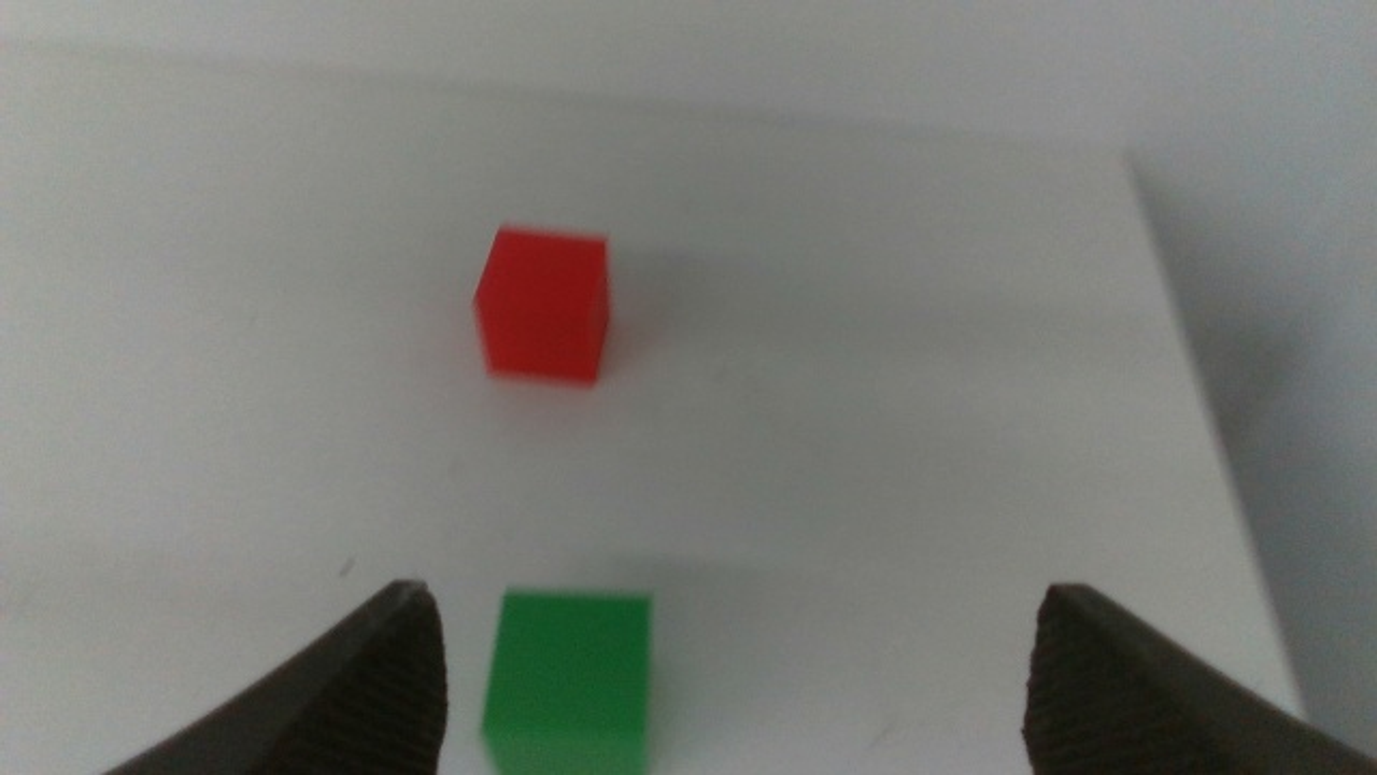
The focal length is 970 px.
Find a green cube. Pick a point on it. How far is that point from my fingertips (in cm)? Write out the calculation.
Where the fingertips would meet: pixel (743, 644), depth ~ 11.9 cm
Green cube: pixel (569, 679), depth ~ 30.0 cm
Forward = object depth - fingertip depth = 30.0 - 11.9 = 18.1 cm
Right of the fingertips ~ -4.3 cm
Down from the fingertips ~ 5.9 cm
Distance = sqrt(forward**2 + right**2 + down**2) = sqrt(18.1**2 + (-4.3)**2 + 5.9**2) = 19.5 cm
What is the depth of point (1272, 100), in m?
0.559
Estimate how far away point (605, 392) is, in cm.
43.5
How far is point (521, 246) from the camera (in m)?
0.421
